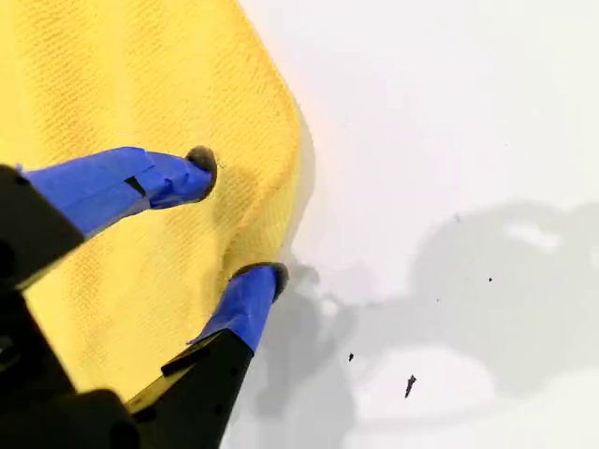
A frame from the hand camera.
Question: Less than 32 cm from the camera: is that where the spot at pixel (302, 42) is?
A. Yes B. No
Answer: A

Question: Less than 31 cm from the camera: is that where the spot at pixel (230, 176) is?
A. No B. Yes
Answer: B

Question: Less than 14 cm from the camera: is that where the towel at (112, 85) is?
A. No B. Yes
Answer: A

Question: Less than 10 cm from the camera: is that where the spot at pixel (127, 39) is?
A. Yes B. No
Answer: B

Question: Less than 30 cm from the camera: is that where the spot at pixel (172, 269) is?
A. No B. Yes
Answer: B

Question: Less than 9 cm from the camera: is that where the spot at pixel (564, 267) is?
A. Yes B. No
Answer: B

